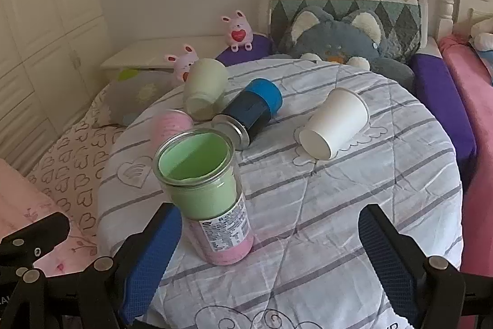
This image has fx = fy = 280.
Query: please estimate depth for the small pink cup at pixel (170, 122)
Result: 38.1cm
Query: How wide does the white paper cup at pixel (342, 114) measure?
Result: 6.0cm
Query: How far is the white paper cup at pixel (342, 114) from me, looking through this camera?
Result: 35.6cm
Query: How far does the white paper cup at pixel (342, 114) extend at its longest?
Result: 10.5cm
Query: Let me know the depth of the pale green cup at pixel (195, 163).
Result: 23.9cm
